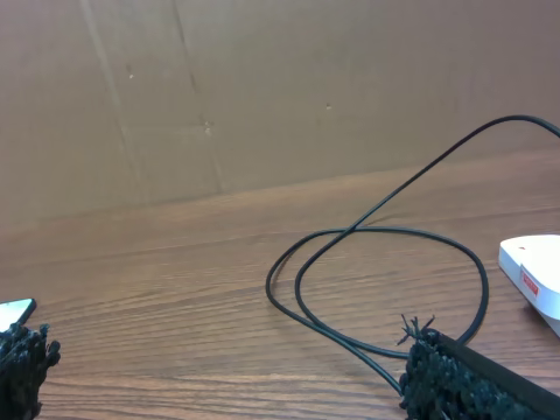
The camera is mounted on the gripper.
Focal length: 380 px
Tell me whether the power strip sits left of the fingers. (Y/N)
N
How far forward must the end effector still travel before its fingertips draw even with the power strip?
~15.4 cm
